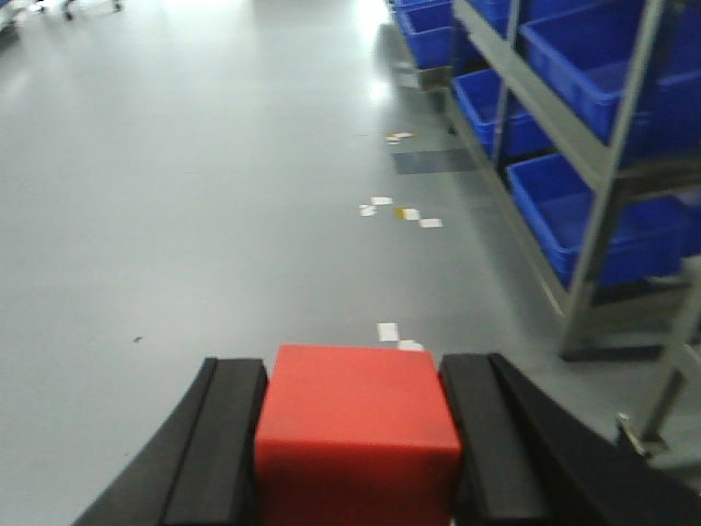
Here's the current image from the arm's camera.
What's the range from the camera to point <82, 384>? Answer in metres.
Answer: 1.33
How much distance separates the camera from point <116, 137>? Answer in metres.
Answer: 2.33
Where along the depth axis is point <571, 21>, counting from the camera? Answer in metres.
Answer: 1.36
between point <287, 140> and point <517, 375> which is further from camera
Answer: point <287, 140>
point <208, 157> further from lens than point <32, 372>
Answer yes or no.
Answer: yes
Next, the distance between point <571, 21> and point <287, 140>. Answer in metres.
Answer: 1.22
